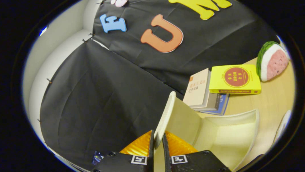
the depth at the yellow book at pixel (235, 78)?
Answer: around 30.0 centimeters
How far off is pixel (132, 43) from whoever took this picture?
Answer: around 81.6 centimeters
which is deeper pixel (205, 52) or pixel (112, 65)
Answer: pixel (112, 65)
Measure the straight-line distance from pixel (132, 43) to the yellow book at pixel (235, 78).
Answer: around 90.3 centimeters
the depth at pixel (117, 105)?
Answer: around 81.6 centimeters
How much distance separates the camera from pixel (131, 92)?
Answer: around 88.8 centimeters
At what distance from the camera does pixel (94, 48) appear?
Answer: around 89.1 centimeters
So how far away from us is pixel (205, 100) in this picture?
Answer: around 39.7 centimeters
